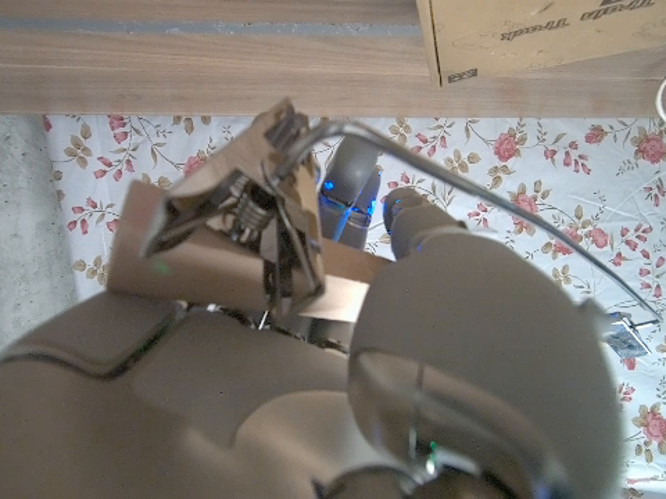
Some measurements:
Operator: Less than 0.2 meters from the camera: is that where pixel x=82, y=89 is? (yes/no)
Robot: No
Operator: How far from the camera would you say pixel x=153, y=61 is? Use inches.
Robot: 13.3 inches
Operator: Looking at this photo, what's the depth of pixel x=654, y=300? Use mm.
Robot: 713 millimeters
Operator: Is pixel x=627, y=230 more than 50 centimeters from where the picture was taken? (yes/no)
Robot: Yes
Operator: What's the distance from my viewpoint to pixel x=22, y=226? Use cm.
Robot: 51.7 centimeters
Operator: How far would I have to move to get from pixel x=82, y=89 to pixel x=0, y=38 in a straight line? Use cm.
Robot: 12.0 centimeters
